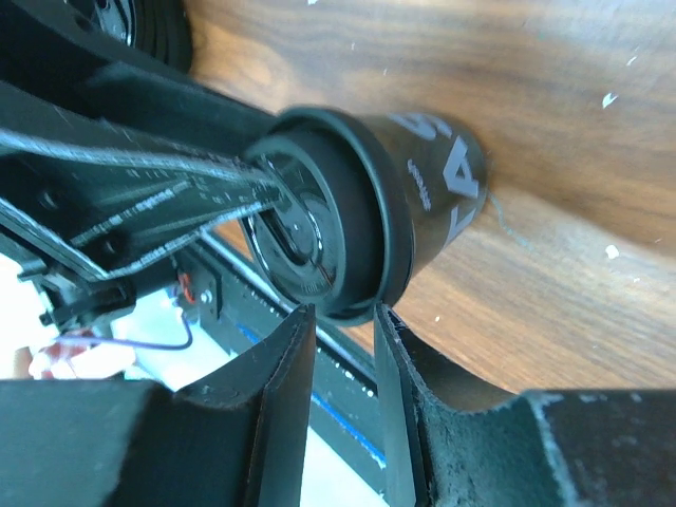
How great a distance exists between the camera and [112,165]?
0.452 ft

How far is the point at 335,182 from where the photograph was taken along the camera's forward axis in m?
0.132

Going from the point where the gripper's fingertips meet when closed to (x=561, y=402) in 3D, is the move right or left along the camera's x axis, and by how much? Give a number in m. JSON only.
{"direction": "right", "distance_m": 0.018}

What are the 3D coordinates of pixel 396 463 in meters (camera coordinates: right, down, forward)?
(0.010, 0.041, 0.084)

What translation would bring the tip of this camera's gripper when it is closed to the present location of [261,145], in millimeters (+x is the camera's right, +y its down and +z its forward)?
(-29, -59, 1)

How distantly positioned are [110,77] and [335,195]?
97mm

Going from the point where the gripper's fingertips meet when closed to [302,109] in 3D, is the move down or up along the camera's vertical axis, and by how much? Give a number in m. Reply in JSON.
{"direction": "up", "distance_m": 0.072}

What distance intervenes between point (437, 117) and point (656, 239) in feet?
0.364

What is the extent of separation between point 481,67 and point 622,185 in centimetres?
8.2

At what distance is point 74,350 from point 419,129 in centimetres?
88.5

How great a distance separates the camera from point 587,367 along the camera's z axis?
21.0 centimetres

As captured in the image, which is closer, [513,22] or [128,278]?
[513,22]

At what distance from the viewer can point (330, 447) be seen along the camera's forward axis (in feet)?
1.375

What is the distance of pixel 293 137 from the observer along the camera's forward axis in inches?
5.54

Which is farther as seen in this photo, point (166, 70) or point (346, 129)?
point (166, 70)

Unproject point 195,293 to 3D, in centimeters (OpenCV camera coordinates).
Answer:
(-18.3, 4.0, 50.5)

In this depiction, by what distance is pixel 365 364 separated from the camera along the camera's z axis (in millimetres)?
342

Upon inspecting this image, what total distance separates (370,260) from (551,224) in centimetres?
10.9

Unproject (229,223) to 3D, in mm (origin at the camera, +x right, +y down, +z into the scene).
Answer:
(-115, -36, 409)

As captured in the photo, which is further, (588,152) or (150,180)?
(588,152)

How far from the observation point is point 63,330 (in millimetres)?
399

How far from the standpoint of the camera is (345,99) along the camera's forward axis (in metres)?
0.254

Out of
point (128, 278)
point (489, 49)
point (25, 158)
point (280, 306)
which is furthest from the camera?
point (128, 278)

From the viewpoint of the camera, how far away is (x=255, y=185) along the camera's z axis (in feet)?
0.511

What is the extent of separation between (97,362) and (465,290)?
31.56 inches

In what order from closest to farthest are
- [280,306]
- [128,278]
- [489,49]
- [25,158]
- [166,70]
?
1. [25,158]
2. [166,70]
3. [489,49]
4. [280,306]
5. [128,278]

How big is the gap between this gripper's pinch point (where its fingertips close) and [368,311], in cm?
0.9
